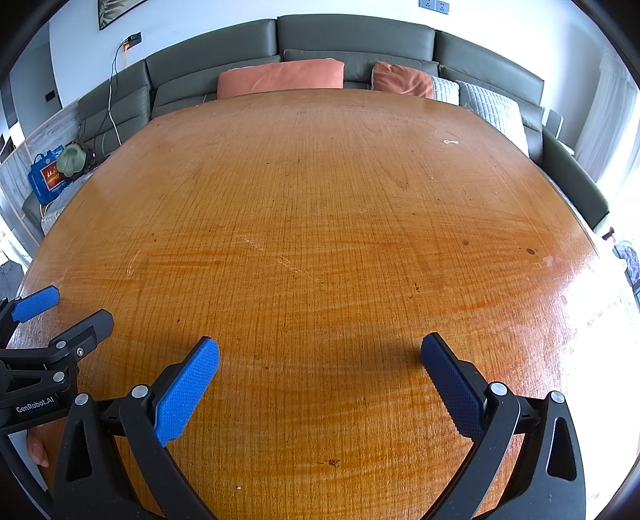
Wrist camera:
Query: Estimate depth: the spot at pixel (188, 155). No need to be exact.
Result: Approximately 22 cm
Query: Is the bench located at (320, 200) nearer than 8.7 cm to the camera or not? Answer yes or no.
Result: No
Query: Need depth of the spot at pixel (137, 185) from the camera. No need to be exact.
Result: Approximately 20 cm
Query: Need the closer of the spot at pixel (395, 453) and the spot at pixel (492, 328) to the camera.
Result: The spot at pixel (395, 453)
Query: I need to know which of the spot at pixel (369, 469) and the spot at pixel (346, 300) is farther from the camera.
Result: The spot at pixel (346, 300)
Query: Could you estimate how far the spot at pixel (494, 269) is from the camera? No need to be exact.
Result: Approximately 13 cm
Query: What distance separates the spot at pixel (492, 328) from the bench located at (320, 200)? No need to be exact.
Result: Approximately 14 cm
